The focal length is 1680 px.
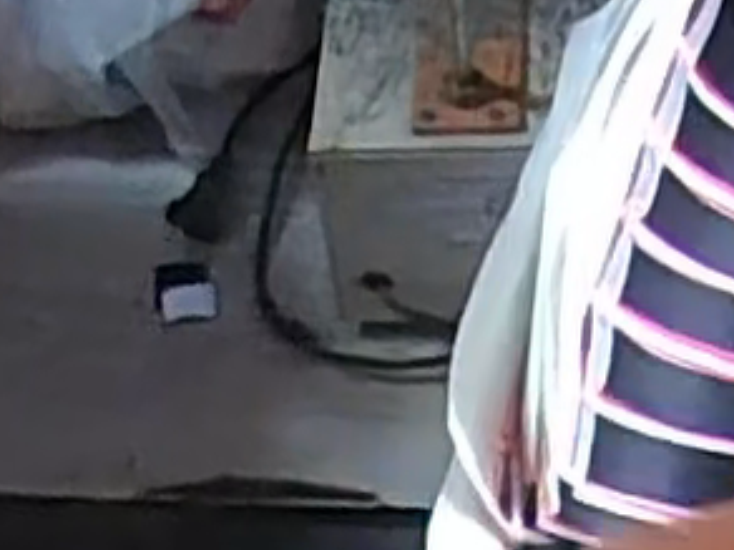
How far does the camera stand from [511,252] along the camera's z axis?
0.58m

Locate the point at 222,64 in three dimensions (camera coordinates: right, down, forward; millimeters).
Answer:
(-69, -101, 803)

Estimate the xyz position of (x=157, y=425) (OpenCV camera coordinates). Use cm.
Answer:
(-8.7, 6.3, 70.8)

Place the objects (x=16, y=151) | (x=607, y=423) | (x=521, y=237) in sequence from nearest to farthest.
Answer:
(x=521, y=237) → (x=607, y=423) → (x=16, y=151)

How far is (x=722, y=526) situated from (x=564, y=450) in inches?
8.12

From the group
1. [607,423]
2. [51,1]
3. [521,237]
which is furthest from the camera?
[51,1]

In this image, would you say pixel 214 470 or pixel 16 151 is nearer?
pixel 214 470

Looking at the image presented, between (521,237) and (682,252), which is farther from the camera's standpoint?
(682,252)

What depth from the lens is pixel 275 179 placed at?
2.577 ft

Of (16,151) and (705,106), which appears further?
(16,151)

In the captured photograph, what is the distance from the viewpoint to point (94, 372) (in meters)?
0.73

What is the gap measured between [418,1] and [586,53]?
0.12 meters

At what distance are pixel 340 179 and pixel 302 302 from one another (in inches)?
5.45

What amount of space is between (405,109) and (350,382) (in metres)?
0.13

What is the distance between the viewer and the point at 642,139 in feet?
2.08

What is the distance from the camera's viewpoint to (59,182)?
0.81 m

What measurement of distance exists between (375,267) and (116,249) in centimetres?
14.5

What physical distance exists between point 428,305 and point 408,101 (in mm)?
94

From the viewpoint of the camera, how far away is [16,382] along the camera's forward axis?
73.2 cm

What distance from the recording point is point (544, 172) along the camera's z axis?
1.868 ft

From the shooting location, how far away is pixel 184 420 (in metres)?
0.71

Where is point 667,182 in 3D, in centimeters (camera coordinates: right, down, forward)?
(12.0, -3.7, 66.4)

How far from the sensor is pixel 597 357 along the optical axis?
2.060ft
